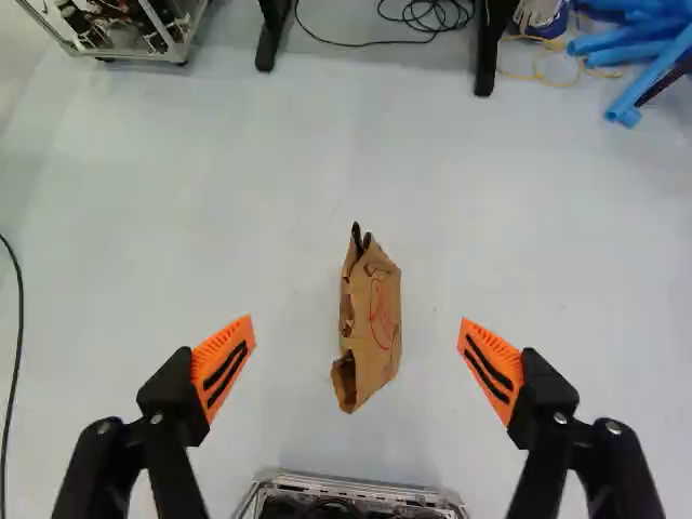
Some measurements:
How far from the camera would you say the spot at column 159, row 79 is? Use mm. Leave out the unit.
1025
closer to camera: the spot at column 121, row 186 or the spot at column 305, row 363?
spot at column 305, row 363
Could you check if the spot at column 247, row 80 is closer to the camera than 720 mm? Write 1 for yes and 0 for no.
0
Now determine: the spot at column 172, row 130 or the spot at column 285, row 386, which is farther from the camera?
spot at column 172, row 130
